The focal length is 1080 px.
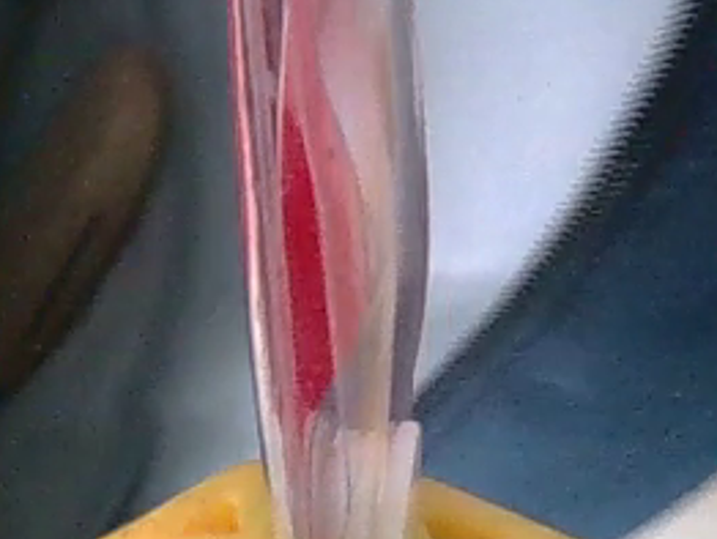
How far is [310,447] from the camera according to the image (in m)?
0.073

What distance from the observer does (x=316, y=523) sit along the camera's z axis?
73 millimetres

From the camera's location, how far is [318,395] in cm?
7.3

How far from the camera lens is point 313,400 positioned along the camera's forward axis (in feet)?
0.240

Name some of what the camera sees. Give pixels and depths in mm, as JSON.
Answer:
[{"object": "thin red booklet", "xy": [296, 88], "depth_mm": 71}]
